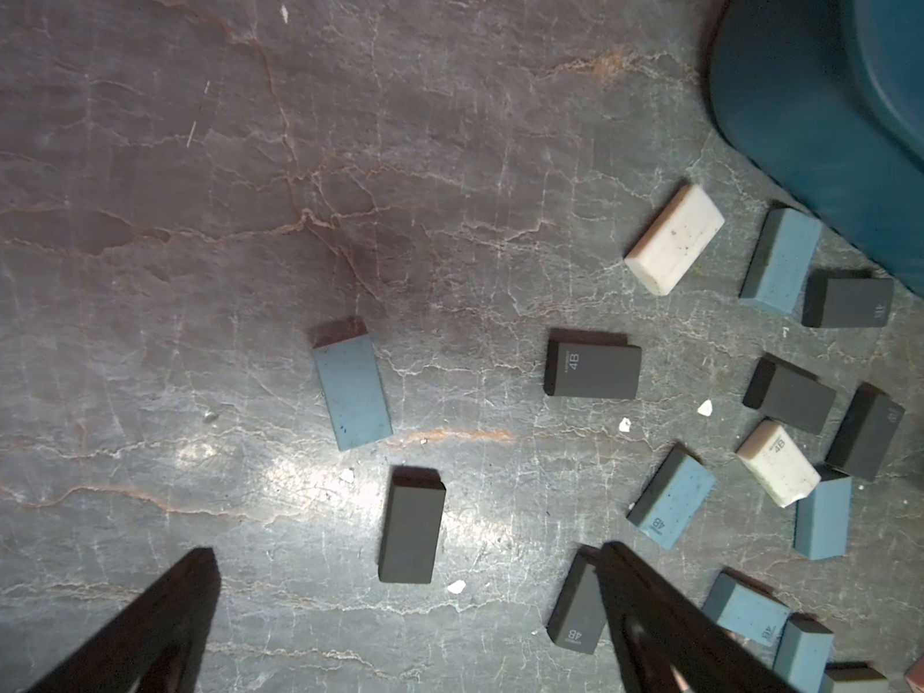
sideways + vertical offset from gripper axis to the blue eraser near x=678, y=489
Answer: 14.0 centimeters right, 6.5 centimeters down.
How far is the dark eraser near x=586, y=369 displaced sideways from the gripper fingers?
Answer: 8.5 centimeters right.
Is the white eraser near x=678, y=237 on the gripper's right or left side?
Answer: Right.
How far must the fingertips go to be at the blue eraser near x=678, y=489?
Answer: 17.6 centimeters.
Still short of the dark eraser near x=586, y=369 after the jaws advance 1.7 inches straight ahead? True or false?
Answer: True.
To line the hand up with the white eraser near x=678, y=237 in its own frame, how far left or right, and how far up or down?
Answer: 12.8 centimeters right, 4.8 centimeters up.
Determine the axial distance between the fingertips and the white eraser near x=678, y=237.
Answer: 12.2 centimeters.
